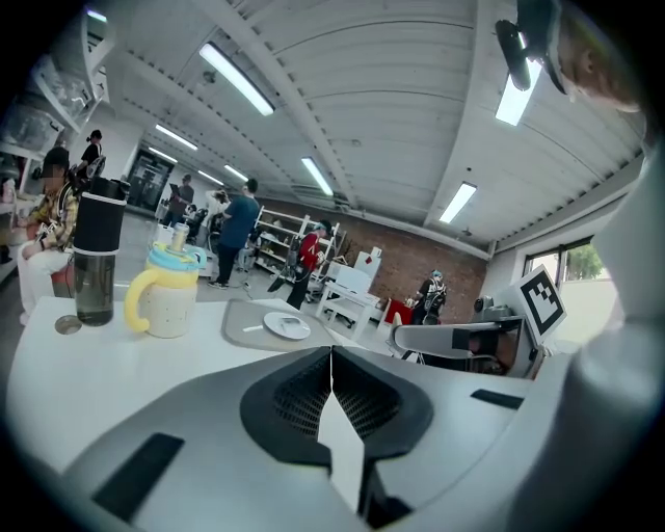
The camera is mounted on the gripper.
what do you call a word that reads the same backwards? It's called a palindrome.
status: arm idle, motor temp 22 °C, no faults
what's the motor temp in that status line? 22 °C
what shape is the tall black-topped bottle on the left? roughly a cylinder
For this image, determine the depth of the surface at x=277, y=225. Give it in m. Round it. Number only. 4.8
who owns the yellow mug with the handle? I can't tell who owns it from a photo.
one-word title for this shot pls Workshop
